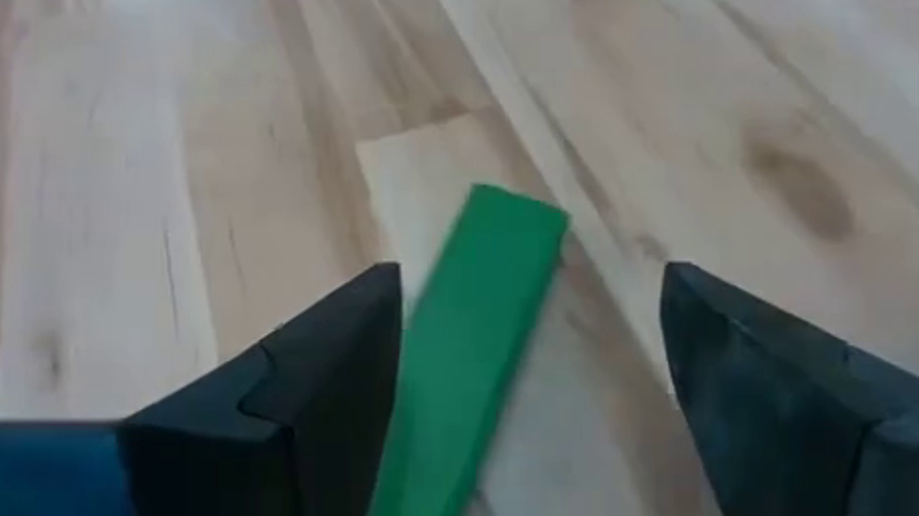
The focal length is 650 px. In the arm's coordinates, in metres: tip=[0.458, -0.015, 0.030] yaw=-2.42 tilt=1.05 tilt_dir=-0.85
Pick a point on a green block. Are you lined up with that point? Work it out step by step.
Green block: pixel (468, 330)
Spot straight below the gripper: (528, 386)
Gap right in the picture ≈ -0.013 m
Gap up in the picture ≈ 0.006 m
Picture right, in the arm's axes = (cos(yaw), sin(yaw)) = (cos(-2.42), sin(-2.42)) = (-0.751, -0.661)
Picture up, in the arm's axes = (-sin(yaw), cos(yaw)) = (0.661, -0.751)
Move = gap right * picture right + gap up * picture up = -0.013 * (-0.751, -0.661) + 0.006 * (0.661, -0.751) = (0.014, 0.004) m
Target = tip + move = (0.458, -0.015) + (0.014, 0.004) = (0.472, -0.011) m
Length of the move = sqrt(0.014^2 + 0.004^2) = 0.015 m
Lined up (within 0.02 m)? 0.015 < 0.02, so yes
